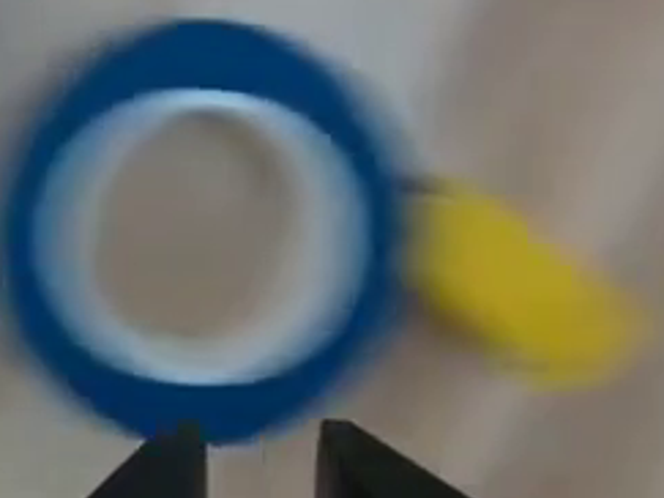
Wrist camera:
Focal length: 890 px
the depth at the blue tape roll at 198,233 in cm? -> about 15.2 centimeters
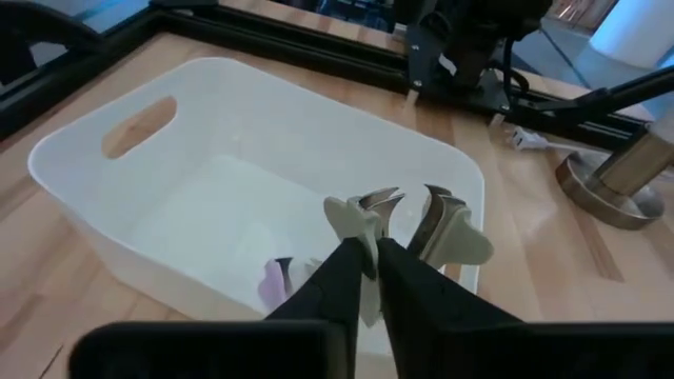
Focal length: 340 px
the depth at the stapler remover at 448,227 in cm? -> about 12.3 centimeters
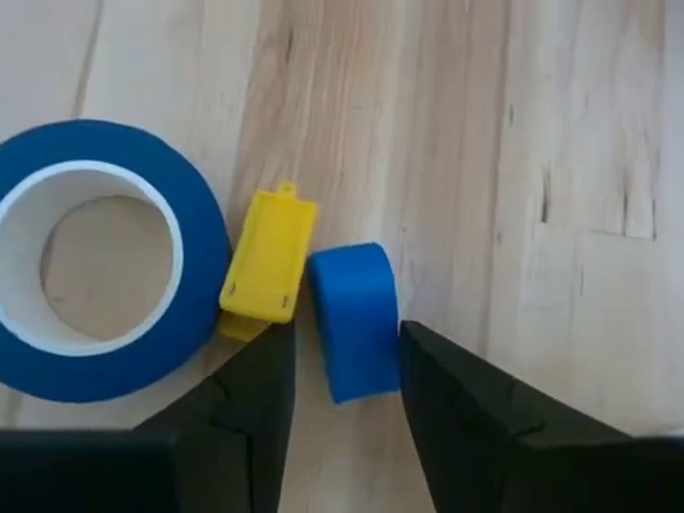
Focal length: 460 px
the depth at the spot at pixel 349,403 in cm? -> about 12.7 centimeters
